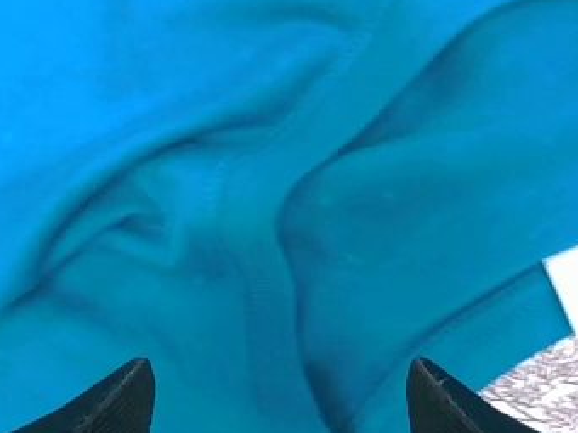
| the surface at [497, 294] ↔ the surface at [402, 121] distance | 0.06 meters |
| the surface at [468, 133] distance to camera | 0.18 meters |
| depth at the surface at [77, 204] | 0.18 meters |
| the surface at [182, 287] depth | 0.20 meters |
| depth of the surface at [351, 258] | 0.19 meters |
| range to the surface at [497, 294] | 0.19 meters |
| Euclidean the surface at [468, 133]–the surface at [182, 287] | 0.09 meters |
